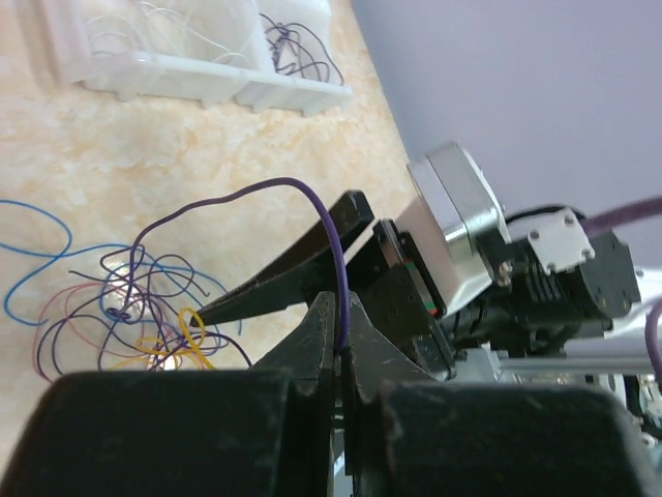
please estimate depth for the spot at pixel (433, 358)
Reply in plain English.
Depth: 0.182 metres.
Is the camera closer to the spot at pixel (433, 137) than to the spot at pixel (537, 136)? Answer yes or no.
No
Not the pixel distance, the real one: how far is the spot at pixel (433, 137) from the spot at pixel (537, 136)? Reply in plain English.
About 0.186 metres apart.
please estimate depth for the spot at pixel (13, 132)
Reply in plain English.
It's roughly 0.320 metres from the lens.
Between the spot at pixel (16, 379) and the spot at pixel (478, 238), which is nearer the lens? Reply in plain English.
the spot at pixel (478, 238)
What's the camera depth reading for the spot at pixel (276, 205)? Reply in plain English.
0.504 metres.
